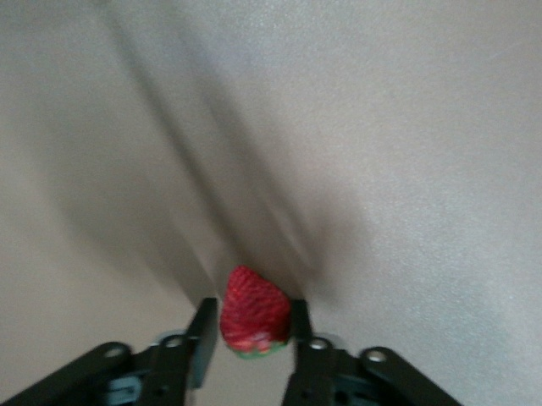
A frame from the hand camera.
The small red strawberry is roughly 2.9 centimeters across.
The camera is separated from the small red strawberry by 13.6 centimeters.
